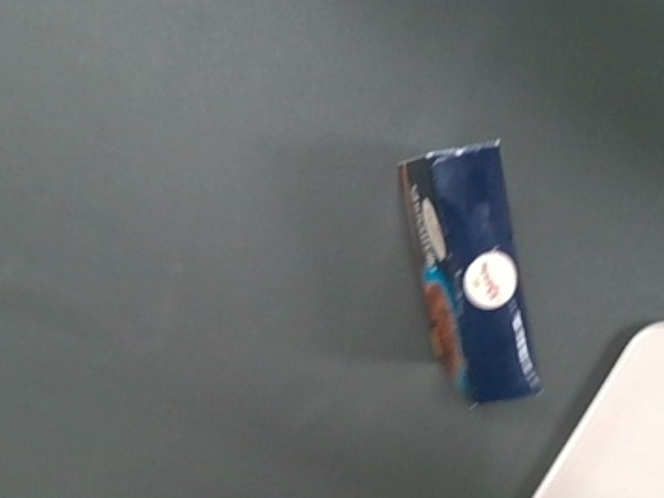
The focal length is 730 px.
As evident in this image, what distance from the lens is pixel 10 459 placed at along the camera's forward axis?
1.685 feet

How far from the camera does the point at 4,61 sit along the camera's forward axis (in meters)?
0.487

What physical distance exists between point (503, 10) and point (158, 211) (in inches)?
10.56

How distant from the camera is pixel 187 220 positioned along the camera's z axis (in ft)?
1.659

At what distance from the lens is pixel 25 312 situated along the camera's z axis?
0.505m

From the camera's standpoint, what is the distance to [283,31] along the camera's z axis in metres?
0.495

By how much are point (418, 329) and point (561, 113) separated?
18.0 cm

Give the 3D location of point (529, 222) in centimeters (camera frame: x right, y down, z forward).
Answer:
(14.1, -1.8, 52.3)

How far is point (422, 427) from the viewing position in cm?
53.5

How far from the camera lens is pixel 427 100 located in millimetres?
508

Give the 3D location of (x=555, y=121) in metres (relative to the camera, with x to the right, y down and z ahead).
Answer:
(0.155, -0.088, 0.516)

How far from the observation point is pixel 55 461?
515mm

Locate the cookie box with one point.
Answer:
[474, 271]

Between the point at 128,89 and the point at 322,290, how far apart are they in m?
0.186

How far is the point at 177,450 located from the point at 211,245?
15.1 cm
